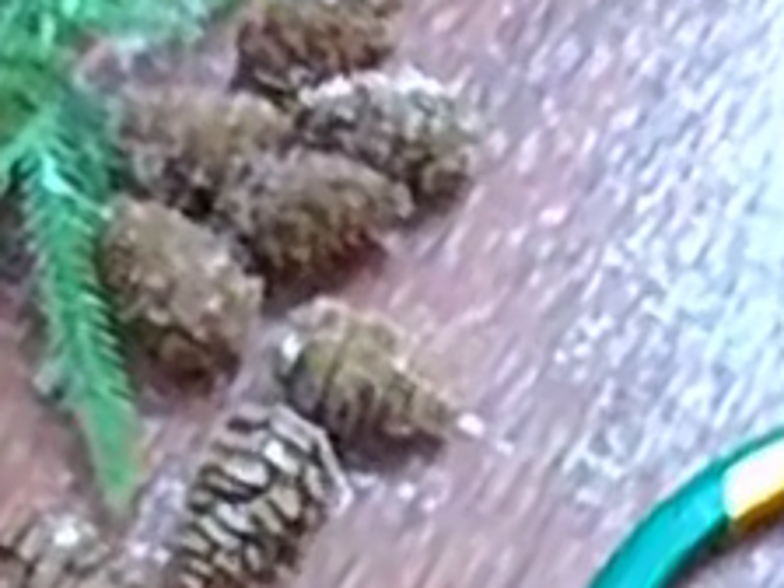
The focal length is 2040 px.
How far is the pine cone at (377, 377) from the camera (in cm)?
38.9
